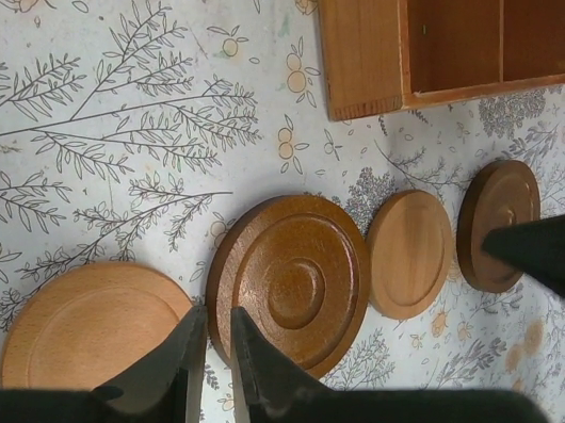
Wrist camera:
required lateral move for the light tan round wooden coaster at <409, 239> = right
fingertip plane to the light tan round wooden coaster at <409, 239> (millimetres) = 108
